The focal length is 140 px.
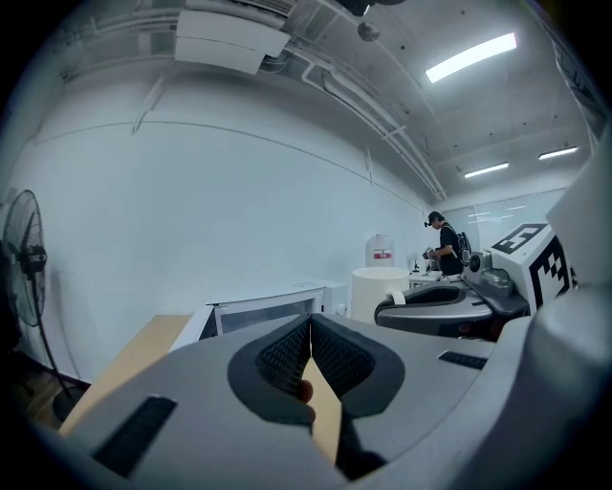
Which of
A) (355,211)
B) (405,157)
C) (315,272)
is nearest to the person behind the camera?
(315,272)

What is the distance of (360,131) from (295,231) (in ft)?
7.228

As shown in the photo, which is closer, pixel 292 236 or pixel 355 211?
pixel 292 236

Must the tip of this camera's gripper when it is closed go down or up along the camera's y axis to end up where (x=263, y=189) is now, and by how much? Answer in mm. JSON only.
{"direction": "up", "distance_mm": 481}

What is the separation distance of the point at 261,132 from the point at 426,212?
14.585 ft

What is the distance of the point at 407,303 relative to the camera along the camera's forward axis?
5.12 inches

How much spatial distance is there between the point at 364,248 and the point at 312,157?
3.821ft

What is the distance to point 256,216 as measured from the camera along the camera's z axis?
100.9cm

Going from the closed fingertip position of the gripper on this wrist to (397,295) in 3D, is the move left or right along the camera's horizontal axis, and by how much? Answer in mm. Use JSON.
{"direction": "right", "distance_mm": 87}

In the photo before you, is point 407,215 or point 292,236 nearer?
point 292,236

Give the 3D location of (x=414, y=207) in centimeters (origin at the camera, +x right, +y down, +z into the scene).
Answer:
(246.3, -85.0, 282.2)

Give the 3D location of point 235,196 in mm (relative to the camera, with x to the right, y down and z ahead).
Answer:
(-507, -337, 936)

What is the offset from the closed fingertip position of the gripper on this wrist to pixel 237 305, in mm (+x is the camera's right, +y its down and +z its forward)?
(-172, 92, 196)

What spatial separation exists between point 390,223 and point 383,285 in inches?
90.25

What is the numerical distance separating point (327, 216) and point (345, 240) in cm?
32.2

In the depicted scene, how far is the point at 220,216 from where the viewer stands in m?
0.873

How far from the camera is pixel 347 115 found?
185.5 cm

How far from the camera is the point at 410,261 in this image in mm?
2405

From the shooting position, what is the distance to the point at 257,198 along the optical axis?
1.022 metres

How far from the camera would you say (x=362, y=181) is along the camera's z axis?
5.827 ft

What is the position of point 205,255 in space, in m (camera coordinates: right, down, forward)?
(-0.648, 0.069, 0.804)

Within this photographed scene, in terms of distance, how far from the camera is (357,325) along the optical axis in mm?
79

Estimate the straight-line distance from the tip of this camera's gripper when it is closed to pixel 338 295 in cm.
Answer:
37.5

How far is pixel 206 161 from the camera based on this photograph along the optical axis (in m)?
0.827

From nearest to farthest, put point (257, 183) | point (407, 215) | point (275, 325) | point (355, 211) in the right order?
point (275, 325)
point (257, 183)
point (355, 211)
point (407, 215)

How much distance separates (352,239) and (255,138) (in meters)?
1.363

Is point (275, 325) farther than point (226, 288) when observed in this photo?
No
